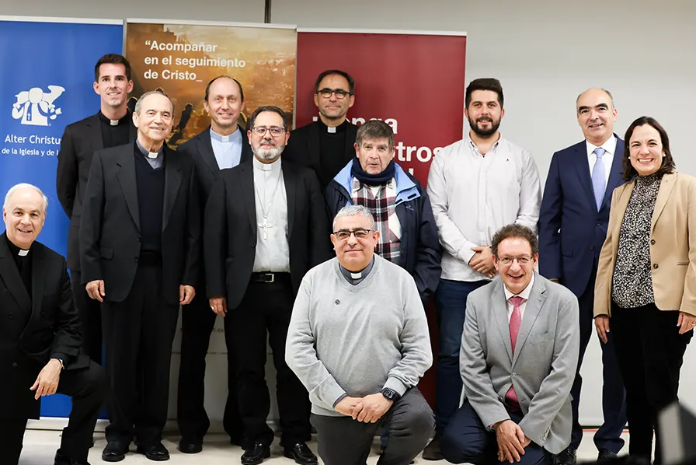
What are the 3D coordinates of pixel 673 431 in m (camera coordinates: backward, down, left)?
(-1.14, 0.28, -0.47)

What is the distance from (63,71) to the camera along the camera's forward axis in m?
4.49

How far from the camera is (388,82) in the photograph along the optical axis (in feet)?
15.1

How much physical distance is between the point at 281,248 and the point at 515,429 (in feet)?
4.70

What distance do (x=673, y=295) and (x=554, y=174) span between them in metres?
0.95

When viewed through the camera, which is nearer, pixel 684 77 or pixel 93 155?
pixel 93 155

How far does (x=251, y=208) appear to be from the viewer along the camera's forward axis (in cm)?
395

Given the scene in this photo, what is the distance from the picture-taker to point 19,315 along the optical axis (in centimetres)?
338

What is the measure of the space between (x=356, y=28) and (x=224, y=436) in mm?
2539

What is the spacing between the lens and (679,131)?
4.99 m

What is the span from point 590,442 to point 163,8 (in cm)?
360

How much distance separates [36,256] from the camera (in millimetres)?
3490

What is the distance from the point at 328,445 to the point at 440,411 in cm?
107

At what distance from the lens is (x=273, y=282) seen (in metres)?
3.96

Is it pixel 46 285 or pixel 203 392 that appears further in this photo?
pixel 203 392

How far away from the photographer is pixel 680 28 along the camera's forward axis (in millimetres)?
4941

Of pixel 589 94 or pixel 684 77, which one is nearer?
pixel 589 94

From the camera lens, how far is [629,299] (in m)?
3.54

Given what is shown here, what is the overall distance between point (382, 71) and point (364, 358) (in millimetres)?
2045

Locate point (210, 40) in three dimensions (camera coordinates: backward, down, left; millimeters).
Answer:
(-4527, -1092, 783)

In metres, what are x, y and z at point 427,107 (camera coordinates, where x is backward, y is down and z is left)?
(-4.60, -0.72, -0.46)
